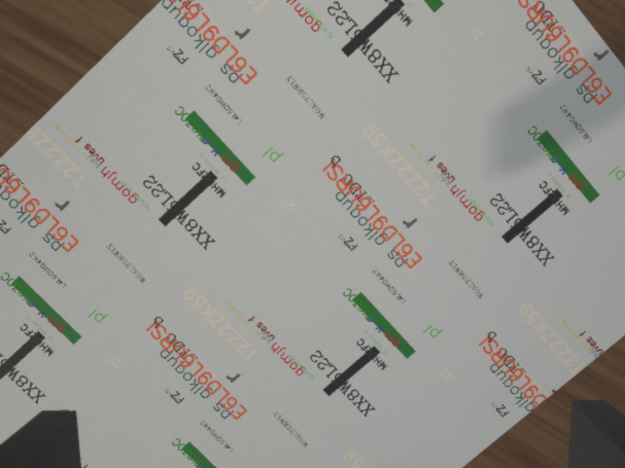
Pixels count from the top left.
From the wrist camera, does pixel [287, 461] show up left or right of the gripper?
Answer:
left
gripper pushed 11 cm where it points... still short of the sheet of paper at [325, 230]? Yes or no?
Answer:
no
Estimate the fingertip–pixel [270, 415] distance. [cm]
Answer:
10 cm
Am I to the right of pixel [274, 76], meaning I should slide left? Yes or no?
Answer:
yes
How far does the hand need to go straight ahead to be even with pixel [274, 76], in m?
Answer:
0.09 m
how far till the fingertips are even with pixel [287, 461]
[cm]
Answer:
9 cm
